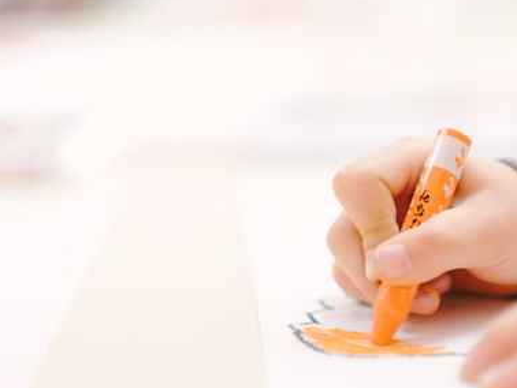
Q: What's the depth of the orange marker in this frame?
Options: 39.5 inches | 59.4 inches | 26.3 inches | 17.5 inches
A: 17.5 inches
Q: Tell me the distance from the viewpoint to the surface at (48,377).
Options: 11.1 inches | 16.6 inches | 24.9 inches
A: 16.6 inches
Q: How far off is the surface at (486,211) from whoever took this picture?
Options: 10.5 inches | 17.7 inches | 6.2 inches
A: 17.7 inches
Q: Let me know the depth of the surface at (112,323).
Options: 34.0 inches | 18.3 inches
A: 18.3 inches
Q: What distance is the surface at (73,354) from the camera at?
Options: 11.3 inches | 26.5 inches | 7.3 inches | 17.3 inches
A: 17.3 inches
